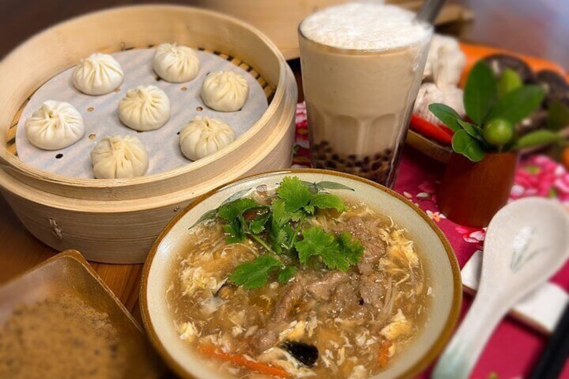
teleop here, will the xiao long bao dumpling at (54, 125) fit between the pads at 30 mm open? Write 1 for yes and 0 for no. Answer: 0
Need to know how long the white paper steamer liner is before moving on. In millimeters, please. Just the number. Answer: 200
What is the real-world size of the carrot slice at (242, 361) at its longest in millimeters? Just the number. Answer: 50
Compute the norm of the vector from the green leaf sprig at (286, 234) to the white paper steamer liner at (112, 123). In millimeters, please. Just the number. Answer: 211
Report the depth value at the white paper steamer liner. In millimeters, please. Just the number. Answer: 552
Tell me how wide the green leaf sprig at (286, 234) is. In millimeters, please. Just the number. Answer: 80
I need to know which of the green leaf sprig at (286, 234) and the xiao long bao dumpling at (54, 125) is farther from the camera. Answer: xiao long bao dumpling
